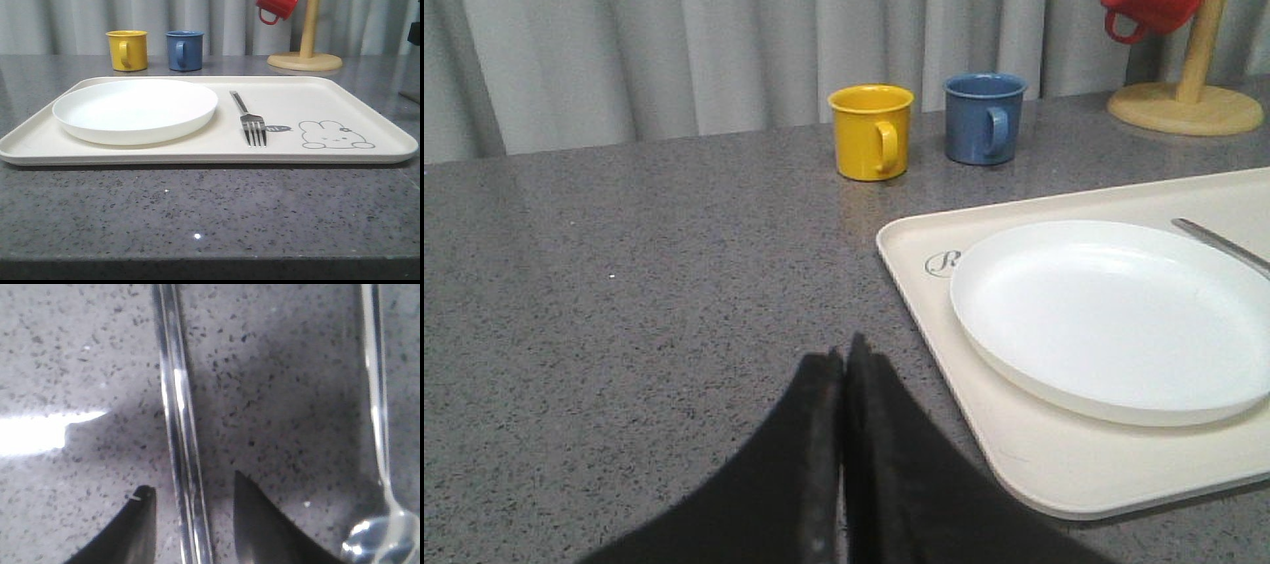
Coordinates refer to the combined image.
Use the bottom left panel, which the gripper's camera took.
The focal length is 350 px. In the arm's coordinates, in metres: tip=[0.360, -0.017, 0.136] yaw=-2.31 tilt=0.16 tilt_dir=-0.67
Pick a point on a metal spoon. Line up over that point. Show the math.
Metal spoon: pixel (384, 529)
Where the gripper would land: (199, 479)
Offset right in the picture ~ 0.079 m
Offset up in the picture ~ -0.026 m
Picture right, in the arm's axes = (cos(yaw), sin(yaw)) = (cos(-2.31), sin(-2.31)) = (-0.674, -0.739)
Picture up, in the arm's axes = (-sin(yaw), cos(yaw)) = (0.739, -0.674)
Move = offset right * picture right + offset up * picture up = 0.079 * (-0.674, -0.739) + (-0.026) * (0.739, -0.674) = (-0.072, -0.041) m
Target = tip + move = (0.360, -0.017) + (-0.072, -0.041) = (0.288, -0.058) m
Length of the move = sqrt((-0.072)**2 + (-0.041)**2) = 0.083 m
Lined up to begin with (within 0.02 m)? 0.083 >= 0.02, so no
